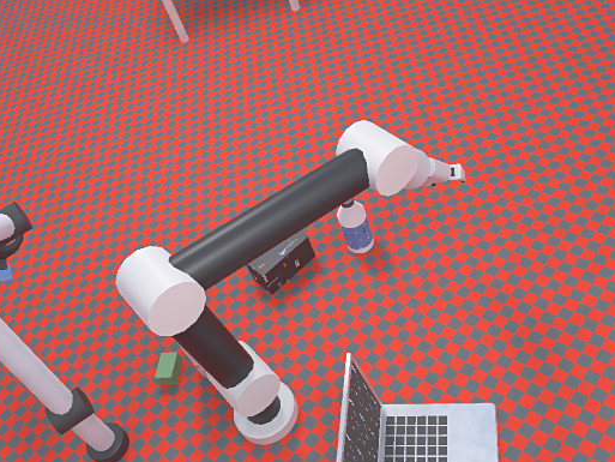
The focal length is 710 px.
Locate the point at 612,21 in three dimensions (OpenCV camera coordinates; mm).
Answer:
(812, -559, 1867)

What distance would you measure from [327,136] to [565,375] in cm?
87.8

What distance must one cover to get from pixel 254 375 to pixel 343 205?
434mm

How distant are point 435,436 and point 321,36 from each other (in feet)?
4.35

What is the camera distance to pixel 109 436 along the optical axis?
1.40 m

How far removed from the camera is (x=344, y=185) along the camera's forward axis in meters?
1.12

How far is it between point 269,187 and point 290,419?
0.65m

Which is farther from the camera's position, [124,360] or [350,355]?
[124,360]

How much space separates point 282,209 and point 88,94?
1.43 metres

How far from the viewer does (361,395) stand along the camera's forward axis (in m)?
1.22

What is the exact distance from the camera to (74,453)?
1.46 meters

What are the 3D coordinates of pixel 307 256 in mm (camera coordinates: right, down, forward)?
(0, 56, 1599)

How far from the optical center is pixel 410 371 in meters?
1.37

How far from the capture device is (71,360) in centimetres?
161.4

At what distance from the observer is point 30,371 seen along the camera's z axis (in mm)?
1220

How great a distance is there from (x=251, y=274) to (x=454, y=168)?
0.54m

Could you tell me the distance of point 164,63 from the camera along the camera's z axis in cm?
229.5

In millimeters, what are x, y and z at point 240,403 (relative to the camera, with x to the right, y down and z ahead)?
(-115, 296, 1231)

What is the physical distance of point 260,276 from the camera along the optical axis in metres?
1.54
